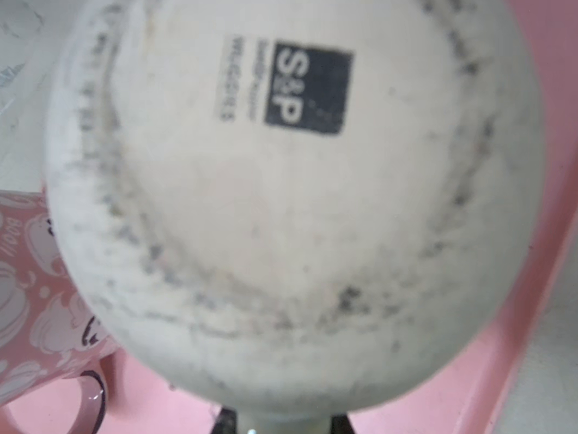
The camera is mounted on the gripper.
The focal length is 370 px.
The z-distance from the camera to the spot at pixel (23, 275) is five inches.
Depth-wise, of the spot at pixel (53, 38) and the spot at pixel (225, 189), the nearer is the spot at pixel (225, 189).
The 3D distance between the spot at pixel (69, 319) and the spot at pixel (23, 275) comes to one inch.
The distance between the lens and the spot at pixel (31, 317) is five inches.
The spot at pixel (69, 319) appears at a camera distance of six inches.
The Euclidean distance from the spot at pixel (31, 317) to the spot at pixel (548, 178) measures nine inches.
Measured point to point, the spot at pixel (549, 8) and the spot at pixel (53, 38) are eleven inches apart.
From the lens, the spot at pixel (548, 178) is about seven inches away.
